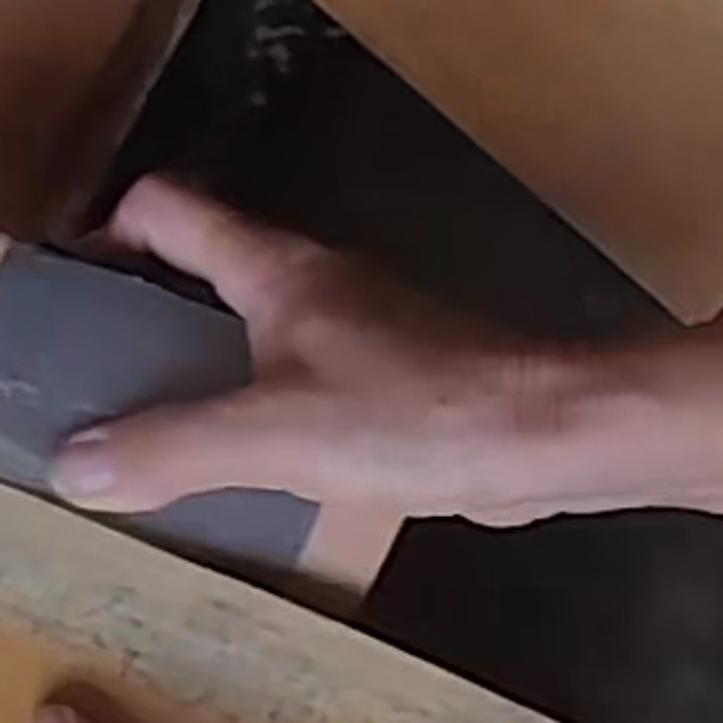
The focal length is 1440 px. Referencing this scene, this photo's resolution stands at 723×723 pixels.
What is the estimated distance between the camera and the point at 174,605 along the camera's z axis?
0.345 m

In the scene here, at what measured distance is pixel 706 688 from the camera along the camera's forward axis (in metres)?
0.431

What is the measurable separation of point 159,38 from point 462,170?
115 millimetres

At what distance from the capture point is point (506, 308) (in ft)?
1.536

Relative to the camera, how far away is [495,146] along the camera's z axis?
1.552 ft

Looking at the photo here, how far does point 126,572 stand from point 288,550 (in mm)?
40

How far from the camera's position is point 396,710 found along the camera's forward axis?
0.338 m

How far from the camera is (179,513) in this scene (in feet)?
1.157

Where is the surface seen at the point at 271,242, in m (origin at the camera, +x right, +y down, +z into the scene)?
(-0.022, -0.030, 0.357)

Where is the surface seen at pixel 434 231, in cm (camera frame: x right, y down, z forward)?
(2.3, -4.3, 47.3)

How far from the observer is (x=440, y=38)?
18.70 inches

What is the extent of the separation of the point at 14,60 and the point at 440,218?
156mm

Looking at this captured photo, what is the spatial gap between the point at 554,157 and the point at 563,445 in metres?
0.169

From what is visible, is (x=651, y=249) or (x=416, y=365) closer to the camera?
(x=416, y=365)

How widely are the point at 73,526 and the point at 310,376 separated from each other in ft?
0.236

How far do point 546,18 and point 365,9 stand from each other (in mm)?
60

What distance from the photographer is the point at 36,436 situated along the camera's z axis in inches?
13.93

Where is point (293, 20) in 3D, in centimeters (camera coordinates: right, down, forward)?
(-2.5, -12.3, 51.4)

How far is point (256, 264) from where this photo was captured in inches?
13.96

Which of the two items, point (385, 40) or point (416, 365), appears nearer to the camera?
point (416, 365)
